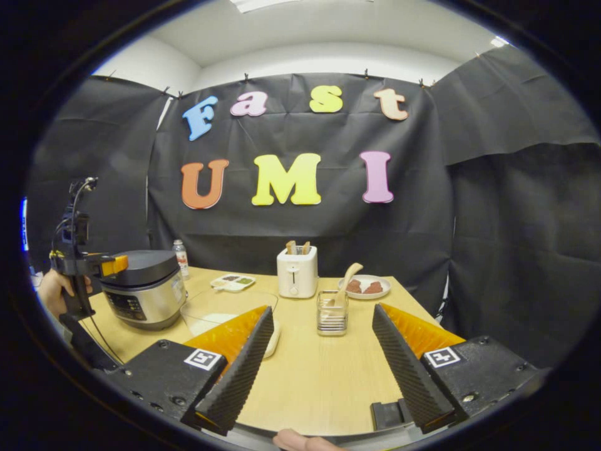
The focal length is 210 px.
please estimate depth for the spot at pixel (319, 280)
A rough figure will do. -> It's about 0.81 m away.
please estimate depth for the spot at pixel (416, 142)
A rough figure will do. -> It's about 0.87 m away.
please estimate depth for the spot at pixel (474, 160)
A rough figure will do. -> It's about 0.62 m away.
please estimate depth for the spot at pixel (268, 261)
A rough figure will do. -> It's about 0.99 m away.
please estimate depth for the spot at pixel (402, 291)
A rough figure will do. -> It's about 0.61 m away.
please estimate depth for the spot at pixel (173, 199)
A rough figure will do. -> It's about 0.98 m away.
